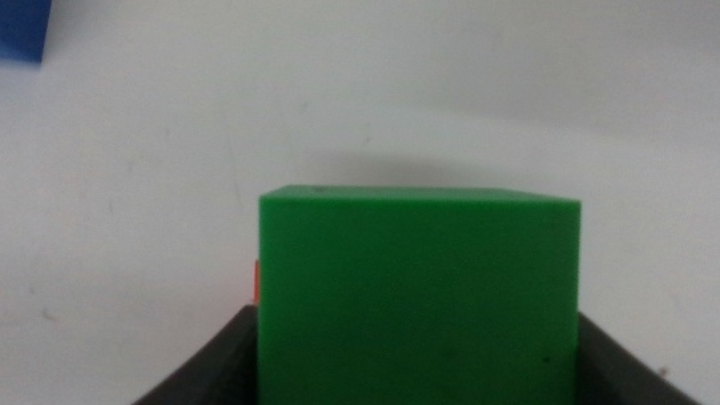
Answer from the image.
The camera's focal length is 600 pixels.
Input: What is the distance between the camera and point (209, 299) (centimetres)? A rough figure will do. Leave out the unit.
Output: 24
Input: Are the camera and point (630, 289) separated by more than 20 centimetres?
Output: Yep
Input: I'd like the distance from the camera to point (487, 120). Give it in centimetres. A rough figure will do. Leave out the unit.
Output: 25
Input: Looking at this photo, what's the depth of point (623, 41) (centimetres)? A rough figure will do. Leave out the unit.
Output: 26
